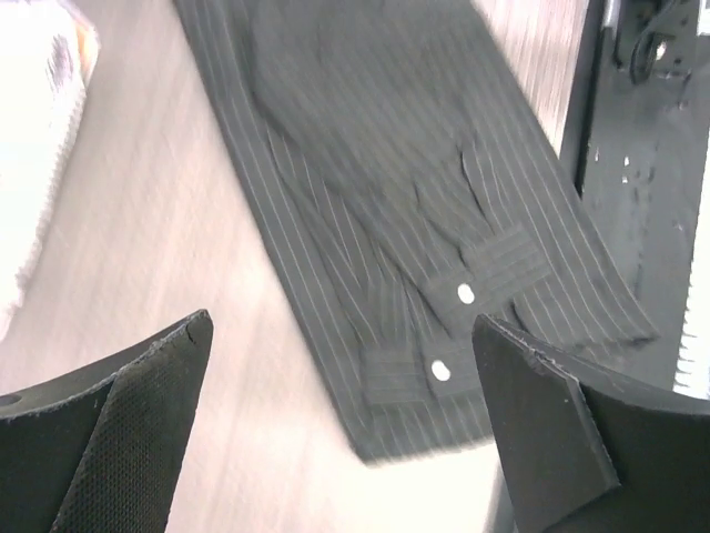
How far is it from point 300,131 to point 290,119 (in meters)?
0.015

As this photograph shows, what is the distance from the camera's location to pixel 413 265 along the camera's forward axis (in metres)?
0.384

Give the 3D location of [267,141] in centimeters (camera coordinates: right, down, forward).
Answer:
(-8.0, -11.6, 39.5)

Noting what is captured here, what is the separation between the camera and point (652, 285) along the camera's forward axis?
0.382 meters

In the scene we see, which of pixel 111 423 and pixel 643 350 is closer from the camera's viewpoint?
pixel 111 423

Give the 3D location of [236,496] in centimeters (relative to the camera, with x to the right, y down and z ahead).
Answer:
(-10.1, 19.4, 36.8)

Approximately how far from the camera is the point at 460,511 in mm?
364

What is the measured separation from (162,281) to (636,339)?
0.424 meters

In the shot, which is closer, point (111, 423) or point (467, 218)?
point (111, 423)

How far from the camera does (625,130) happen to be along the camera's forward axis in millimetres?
402

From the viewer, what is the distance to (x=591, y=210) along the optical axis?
0.394 m

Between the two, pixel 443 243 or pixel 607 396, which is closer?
pixel 607 396

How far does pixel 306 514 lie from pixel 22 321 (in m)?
0.311

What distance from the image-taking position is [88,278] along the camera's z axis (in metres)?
0.399

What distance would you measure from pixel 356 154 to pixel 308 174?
4.7 centimetres

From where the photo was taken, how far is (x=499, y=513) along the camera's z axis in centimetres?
36.3

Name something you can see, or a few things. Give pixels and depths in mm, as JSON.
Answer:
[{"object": "buttoned cuffs", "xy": [466, 292], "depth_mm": 384}]

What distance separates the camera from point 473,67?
1.363 feet
